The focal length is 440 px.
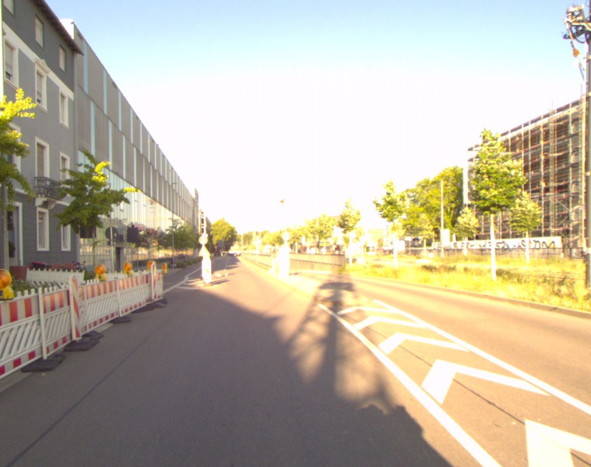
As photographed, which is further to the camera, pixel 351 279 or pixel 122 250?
pixel 122 250

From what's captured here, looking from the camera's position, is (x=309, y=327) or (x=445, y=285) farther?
(x=445, y=285)

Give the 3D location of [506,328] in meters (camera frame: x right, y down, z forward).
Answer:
(4.12, 1.90, 9.15)

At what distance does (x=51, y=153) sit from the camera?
23.9 metres

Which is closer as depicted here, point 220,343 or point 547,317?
point 220,343

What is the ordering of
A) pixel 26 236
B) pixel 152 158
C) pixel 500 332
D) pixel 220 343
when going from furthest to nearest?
pixel 152 158, pixel 26 236, pixel 500 332, pixel 220 343

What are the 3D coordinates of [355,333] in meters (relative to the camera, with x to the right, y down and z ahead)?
(1.13, 1.98, 8.73)

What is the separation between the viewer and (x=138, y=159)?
48.5m

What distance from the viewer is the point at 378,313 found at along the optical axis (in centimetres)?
1125

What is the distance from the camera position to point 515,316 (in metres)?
10.5

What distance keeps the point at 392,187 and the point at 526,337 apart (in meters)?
20.1

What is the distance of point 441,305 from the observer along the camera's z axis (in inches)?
500

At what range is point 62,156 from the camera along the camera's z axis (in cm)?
2546

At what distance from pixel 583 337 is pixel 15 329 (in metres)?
9.05

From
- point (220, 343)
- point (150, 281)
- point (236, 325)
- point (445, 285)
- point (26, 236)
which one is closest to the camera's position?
point (220, 343)

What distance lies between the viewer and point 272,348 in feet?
24.2

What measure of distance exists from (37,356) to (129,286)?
17.6ft

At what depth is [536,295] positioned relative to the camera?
12.3 meters

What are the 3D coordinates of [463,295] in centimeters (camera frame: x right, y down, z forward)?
(527, 202, 1467)

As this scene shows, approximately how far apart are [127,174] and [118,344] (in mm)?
38618

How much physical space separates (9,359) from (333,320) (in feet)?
22.7

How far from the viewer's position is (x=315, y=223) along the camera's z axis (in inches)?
2298

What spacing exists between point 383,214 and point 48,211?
64.2 feet
